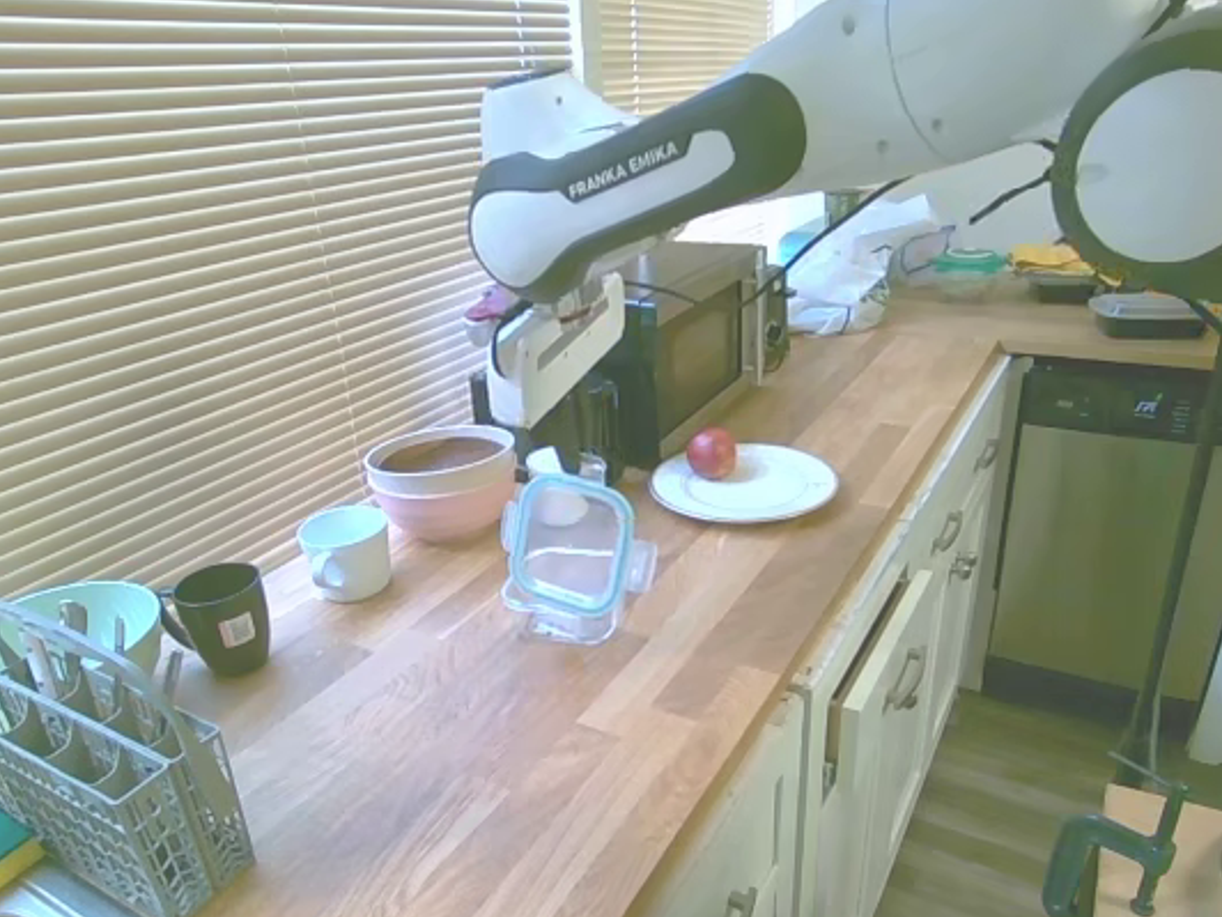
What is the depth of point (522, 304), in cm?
73.0
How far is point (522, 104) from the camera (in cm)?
65.5
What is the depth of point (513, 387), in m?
0.726
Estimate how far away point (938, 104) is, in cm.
44.3
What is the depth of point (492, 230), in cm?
59.2
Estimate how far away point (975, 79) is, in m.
0.426
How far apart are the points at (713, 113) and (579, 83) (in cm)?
21.8
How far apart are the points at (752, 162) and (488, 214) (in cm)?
18.8
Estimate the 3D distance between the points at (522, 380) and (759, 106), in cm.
31.0
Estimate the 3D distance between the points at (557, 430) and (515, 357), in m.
0.138
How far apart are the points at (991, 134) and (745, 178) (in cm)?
12.2
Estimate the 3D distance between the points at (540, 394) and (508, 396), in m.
0.033
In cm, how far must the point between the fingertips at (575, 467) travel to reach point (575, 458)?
2.1
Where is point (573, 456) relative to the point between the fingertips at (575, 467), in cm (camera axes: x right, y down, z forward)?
-0.2, -1.0, -2.0
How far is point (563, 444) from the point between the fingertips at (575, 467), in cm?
3.5
